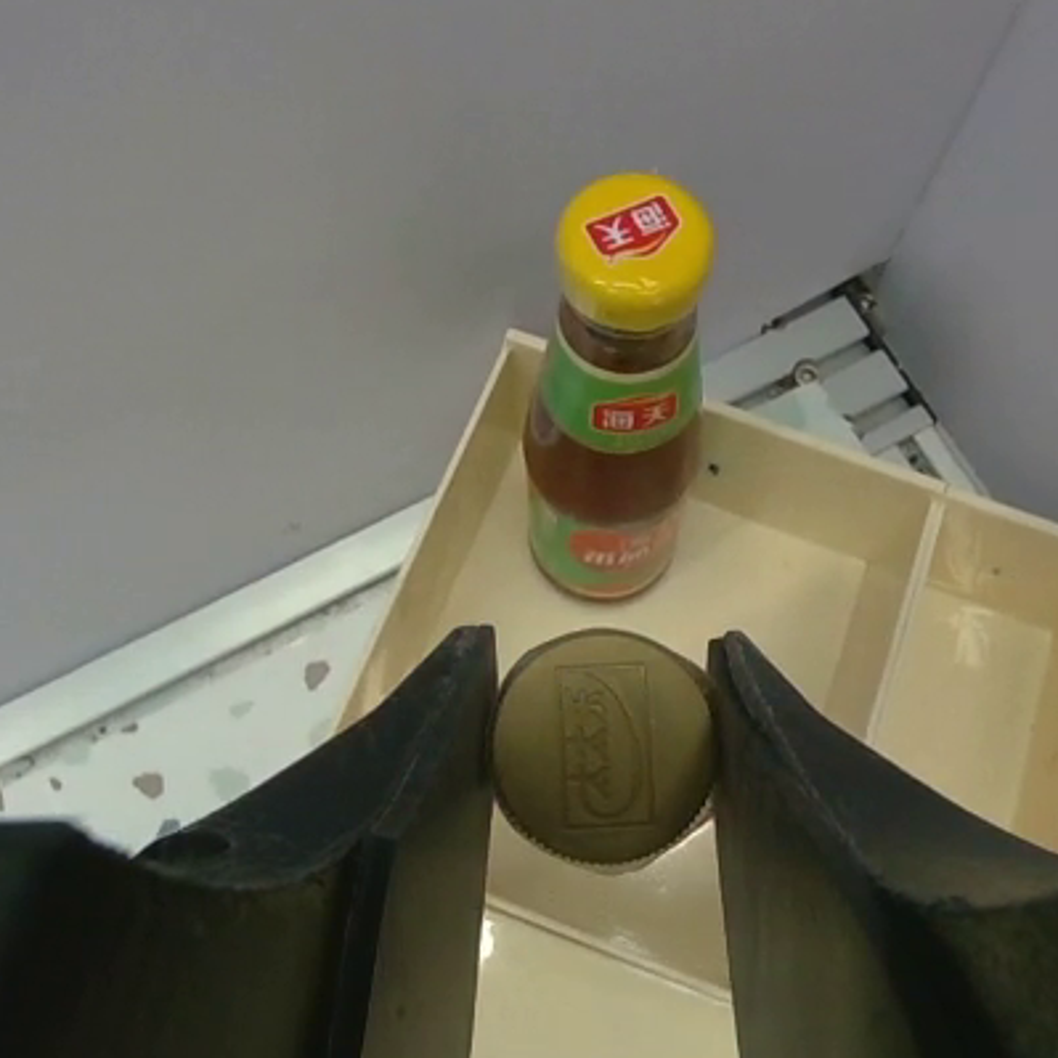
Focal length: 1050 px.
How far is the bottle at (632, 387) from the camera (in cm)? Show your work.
True span ≈ 4.0 cm
Edges: (539, 376), (699, 396)
Span in pixels = √((699 - 539)² + (396 - 376)²) = 161 px
Distance from the camera = focal length × true span / span in pixels = 1050 × 4.0 / 161 = 26.1 cm
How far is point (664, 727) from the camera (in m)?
0.13
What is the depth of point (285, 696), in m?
0.37
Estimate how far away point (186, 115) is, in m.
0.20
